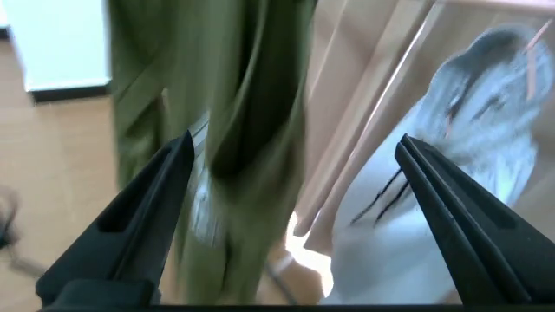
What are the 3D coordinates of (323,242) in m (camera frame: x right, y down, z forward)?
(0.184, 0.337, 1.109)

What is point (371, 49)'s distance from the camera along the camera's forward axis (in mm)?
685

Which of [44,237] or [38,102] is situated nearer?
[44,237]

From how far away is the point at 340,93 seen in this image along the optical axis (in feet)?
2.583

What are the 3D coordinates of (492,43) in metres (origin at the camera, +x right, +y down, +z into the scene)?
(0.275, -0.144, 0.361)

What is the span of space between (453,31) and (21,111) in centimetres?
191.9

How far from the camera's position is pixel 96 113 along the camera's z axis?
1.570 metres

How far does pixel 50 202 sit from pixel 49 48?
88.5cm

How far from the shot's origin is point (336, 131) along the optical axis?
0.851 meters

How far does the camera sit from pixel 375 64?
707mm

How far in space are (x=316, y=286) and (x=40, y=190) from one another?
3.906ft

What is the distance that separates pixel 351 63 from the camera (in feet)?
2.380

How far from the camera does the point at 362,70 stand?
721 millimetres

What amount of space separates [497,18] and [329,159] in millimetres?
543

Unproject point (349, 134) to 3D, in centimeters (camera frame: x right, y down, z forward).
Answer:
(20.7, -6.1, 81.6)

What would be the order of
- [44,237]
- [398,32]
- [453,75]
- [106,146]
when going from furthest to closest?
[106,146], [44,237], [398,32], [453,75]

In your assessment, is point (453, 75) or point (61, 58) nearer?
point (453, 75)

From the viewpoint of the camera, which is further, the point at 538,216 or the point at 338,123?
the point at 338,123

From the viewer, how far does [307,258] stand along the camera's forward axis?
3.756 ft

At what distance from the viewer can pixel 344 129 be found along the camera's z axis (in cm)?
82.5

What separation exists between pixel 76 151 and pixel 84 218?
16.47 inches

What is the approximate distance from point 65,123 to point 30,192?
0.467 meters

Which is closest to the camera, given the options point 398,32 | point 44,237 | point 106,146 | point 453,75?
point 453,75
